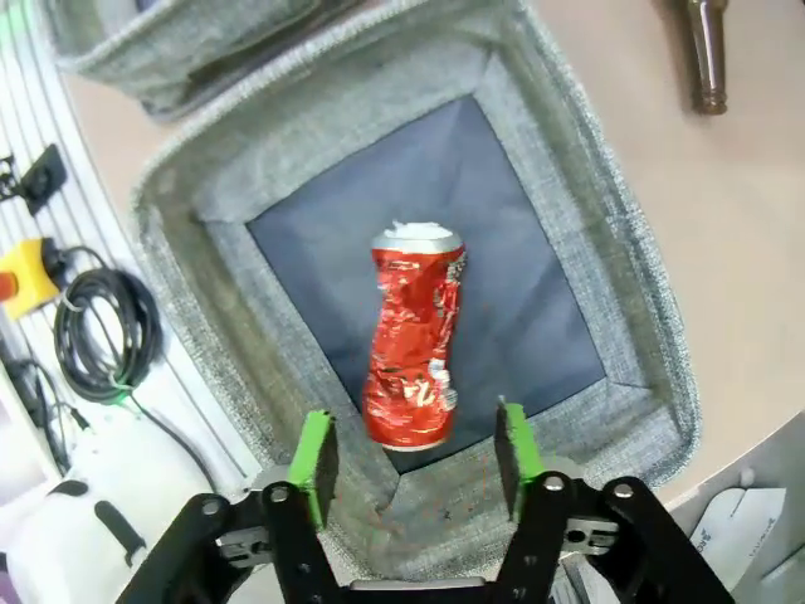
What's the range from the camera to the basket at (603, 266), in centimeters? 25.6cm
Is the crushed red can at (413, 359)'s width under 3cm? nope
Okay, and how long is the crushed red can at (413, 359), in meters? 0.123m
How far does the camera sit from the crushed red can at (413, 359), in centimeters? 23.5cm
